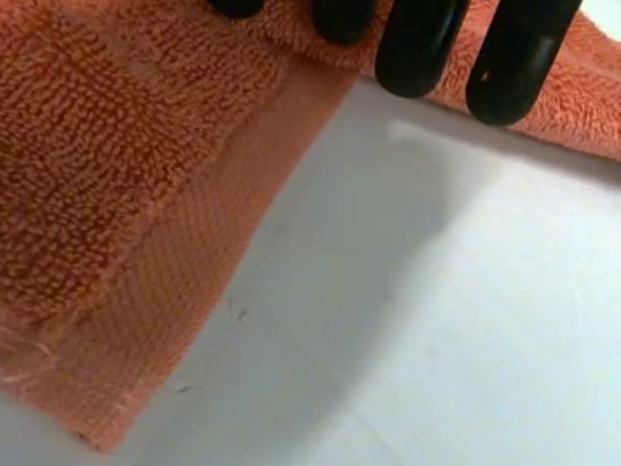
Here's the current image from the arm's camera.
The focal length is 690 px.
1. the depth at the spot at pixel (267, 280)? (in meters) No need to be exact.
0.12 m
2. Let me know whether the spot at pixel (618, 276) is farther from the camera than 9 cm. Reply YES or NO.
YES
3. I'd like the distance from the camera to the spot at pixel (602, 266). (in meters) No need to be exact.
0.19 m
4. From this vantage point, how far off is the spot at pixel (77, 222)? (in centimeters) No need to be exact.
11 cm
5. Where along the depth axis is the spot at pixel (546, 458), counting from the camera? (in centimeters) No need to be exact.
13 cm
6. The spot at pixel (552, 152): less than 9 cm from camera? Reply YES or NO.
NO
